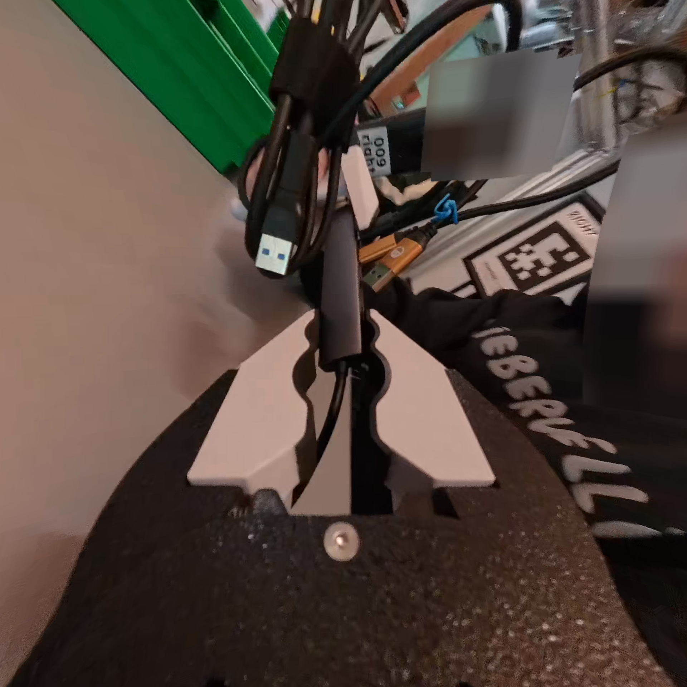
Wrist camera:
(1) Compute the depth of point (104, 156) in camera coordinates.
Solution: 24.2 centimetres
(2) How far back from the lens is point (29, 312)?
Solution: 16.2 centimetres
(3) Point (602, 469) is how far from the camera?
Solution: 28.2 centimetres
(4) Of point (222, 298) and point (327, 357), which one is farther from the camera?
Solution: Point (222, 298)
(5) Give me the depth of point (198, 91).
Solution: 30.0 centimetres
